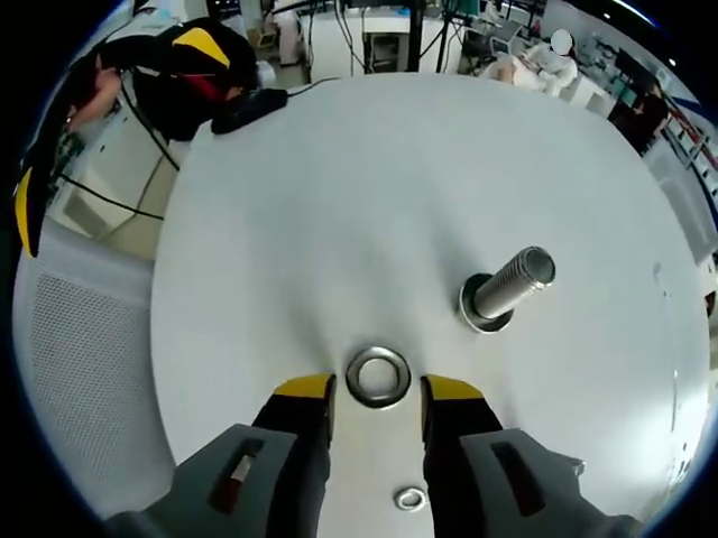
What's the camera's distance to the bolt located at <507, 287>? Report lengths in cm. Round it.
about 9 centimetres
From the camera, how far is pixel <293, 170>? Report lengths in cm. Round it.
about 19 centimetres
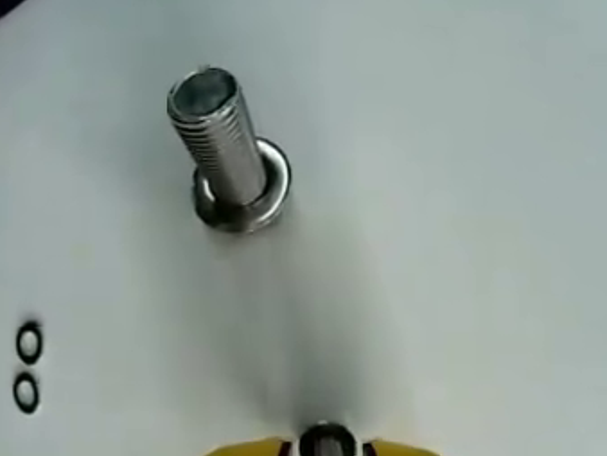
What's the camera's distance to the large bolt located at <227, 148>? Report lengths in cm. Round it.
about 10 centimetres
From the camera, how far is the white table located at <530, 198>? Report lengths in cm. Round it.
about 15 centimetres
